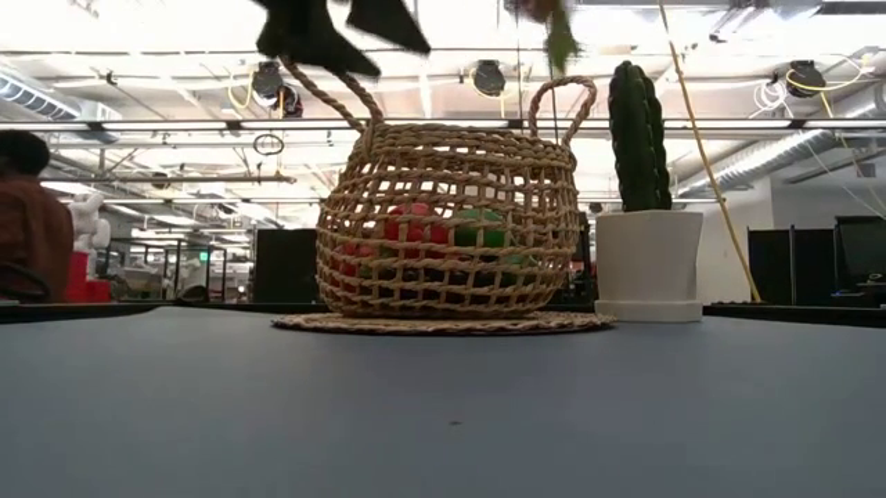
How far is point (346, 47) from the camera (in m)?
0.395
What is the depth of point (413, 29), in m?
0.328
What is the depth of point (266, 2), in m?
0.316
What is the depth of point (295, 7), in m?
0.309
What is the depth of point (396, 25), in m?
0.315
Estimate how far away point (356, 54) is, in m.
0.400
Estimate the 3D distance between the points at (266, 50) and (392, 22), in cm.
13.9
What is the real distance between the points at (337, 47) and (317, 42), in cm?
1.7
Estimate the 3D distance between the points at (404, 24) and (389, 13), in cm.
1.3
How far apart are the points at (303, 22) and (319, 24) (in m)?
0.013
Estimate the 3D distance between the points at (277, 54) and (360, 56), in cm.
7.0
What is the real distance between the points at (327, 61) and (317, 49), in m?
0.012
